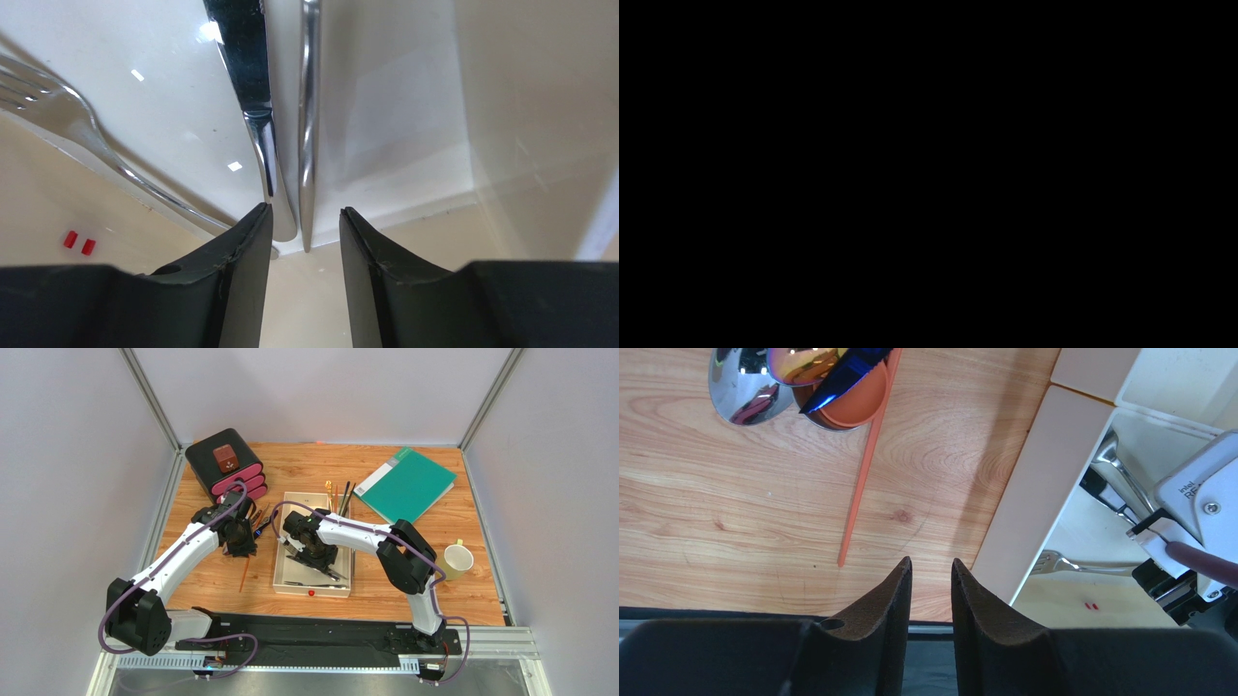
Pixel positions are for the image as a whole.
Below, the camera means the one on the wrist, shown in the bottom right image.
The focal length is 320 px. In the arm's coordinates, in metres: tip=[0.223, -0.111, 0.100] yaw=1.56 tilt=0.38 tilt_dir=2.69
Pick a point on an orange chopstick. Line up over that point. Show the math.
Orange chopstick: pixel (862, 478)
Spot straight below the gripper: (910, 484)
Offset right in the picture: about -0.034 m
Offset up in the picture: about 0.009 m
Picture right, in the arm's axes = (cos(yaw), sin(yaw)) = (cos(1.56), sin(1.56)) = (0.011, 1.000)
Picture up, in the arm's axes = (-sin(yaw), cos(yaw)) = (-1.000, 0.011)
Move = offset right * picture right + offset up * picture up = -0.034 * (0.011, 1.000) + 0.009 * (-1.000, 0.011) = (-0.009, -0.034) m
Goal = tip + move = (0.223, -0.111) + (-0.009, -0.034) = (0.214, -0.145) m
Length of the move = sqrt((-0.009)^2 + (-0.034)^2) = 0.035 m
Lined up before the move (within 0.02 m)? 0.035 >= 0.02, so no
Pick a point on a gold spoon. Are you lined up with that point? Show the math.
Gold spoon: pixel (807, 363)
Spot straight below the gripper: (910, 484)
Offset right in the picture: about -0.054 m
Offset up in the picture: about 0.082 m
Picture right, in the arm's axes = (cos(yaw), sin(yaw)) = (cos(1.56), sin(1.56)) = (0.011, 1.000)
Picture up, in the arm's axes = (-sin(yaw), cos(yaw)) = (-1.000, 0.011)
Move = offset right * picture right + offset up * picture up = -0.054 * (0.011, 1.000) + 0.082 * (-1.000, 0.011) = (-0.083, -0.053) m
Goal = tip + move = (0.223, -0.111) + (-0.083, -0.053) = (0.140, -0.164) m
Length of the move = sqrt((-0.083)^2 + (-0.053)^2) = 0.098 m
Lined up (within 0.02 m)? 0.098 >= 0.02, so no
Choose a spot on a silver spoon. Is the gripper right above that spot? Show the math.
Silver spoon: pixel (742, 384)
Spot straight below the gripper: (910, 484)
Offset right in the picture: about -0.087 m
Offset up in the picture: about 0.073 m
Picture right, in the arm's axes = (cos(yaw), sin(yaw)) = (cos(1.56), sin(1.56)) = (0.011, 1.000)
Picture up, in the arm's axes = (-sin(yaw), cos(yaw)) = (-1.000, 0.011)
Move = offset right * picture right + offset up * picture up = -0.087 * (0.011, 1.000) + 0.073 * (-1.000, 0.011) = (-0.074, -0.086) m
Goal = tip + move = (0.223, -0.111) + (-0.074, -0.086) = (0.149, -0.197) m
Length of the move = sqrt((-0.074)^2 + (-0.086)^2) = 0.113 m
Lined up (within 0.02 m)? 0.113 >= 0.02, so no
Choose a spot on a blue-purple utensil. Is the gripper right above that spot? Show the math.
Blue-purple utensil: pixel (852, 373)
Spot straight below the gripper: (910, 484)
Offset right in the picture: about -0.032 m
Offset up in the picture: about 0.077 m
Picture right, in the arm's axes = (cos(yaw), sin(yaw)) = (cos(1.56), sin(1.56)) = (0.011, 1.000)
Picture up, in the arm's axes = (-sin(yaw), cos(yaw)) = (-1.000, 0.011)
Move = offset right * picture right + offset up * picture up = -0.032 * (0.011, 1.000) + 0.077 * (-1.000, 0.011) = (-0.077, -0.031) m
Goal = tip + move = (0.223, -0.111) + (-0.077, -0.031) = (0.146, -0.142) m
Length of the move = sqrt((-0.077)^2 + (-0.031)^2) = 0.083 m
Lined up (within 0.02 m)? 0.083 >= 0.02, so no
